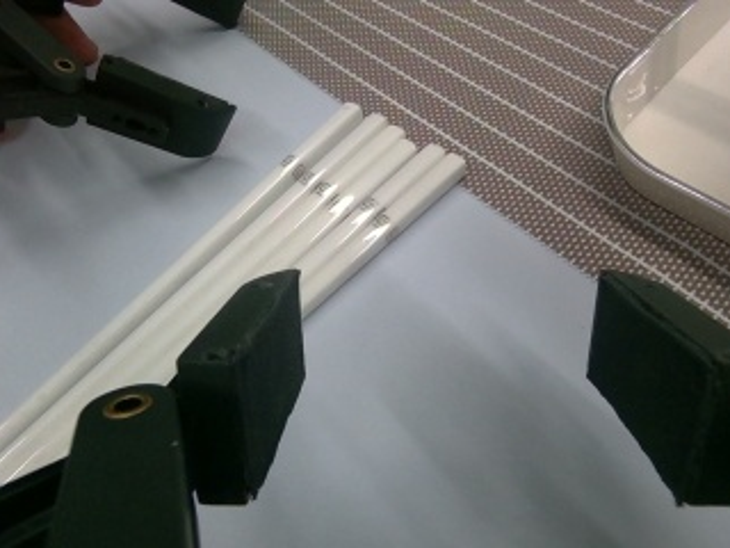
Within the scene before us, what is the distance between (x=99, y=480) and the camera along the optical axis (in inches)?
2.12

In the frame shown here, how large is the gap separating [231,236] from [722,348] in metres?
0.134

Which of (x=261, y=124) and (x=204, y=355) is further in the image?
(x=261, y=124)

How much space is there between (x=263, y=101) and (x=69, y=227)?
3.24 inches

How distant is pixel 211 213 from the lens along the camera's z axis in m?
0.172

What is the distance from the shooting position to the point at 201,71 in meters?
0.212

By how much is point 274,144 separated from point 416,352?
0.314 ft

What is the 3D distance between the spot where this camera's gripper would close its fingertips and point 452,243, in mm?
41

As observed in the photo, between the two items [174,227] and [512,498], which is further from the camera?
[174,227]

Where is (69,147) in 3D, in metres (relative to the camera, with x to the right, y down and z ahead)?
(-0.115, -0.049, 0.203)

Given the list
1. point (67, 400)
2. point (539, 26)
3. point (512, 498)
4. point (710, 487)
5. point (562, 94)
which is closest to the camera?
point (710, 487)

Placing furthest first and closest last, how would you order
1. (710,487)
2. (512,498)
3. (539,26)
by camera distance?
(539,26) > (512,498) > (710,487)

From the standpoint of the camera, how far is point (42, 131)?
0.692ft

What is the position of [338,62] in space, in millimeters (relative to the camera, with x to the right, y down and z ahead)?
(-10, -84, 199)

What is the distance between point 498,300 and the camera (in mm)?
136

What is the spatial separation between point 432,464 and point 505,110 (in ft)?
0.393

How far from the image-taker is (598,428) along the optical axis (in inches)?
4.52

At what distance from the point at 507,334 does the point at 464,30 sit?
5.15 inches

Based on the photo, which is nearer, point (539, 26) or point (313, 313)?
point (313, 313)

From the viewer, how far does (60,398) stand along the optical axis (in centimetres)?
14.5

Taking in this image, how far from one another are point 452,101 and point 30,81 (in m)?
0.128

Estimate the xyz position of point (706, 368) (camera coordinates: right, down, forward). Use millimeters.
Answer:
(44, 12, 60)

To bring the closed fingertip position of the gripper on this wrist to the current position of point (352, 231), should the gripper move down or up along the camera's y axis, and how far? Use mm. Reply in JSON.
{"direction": "up", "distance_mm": 19}

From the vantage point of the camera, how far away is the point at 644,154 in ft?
0.485

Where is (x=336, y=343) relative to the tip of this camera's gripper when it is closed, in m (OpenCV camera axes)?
(-0.026, 0.013, 0.028)

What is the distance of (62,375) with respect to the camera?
14.6cm

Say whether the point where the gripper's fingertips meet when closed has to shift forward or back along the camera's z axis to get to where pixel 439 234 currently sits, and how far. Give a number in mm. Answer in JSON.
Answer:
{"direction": "forward", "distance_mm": 39}
